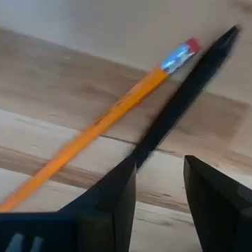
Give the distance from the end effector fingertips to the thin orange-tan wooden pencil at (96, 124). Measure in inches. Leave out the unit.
1.7
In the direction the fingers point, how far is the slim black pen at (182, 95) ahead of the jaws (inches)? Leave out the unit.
0.7
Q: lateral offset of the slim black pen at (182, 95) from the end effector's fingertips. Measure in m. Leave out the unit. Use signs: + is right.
0.010
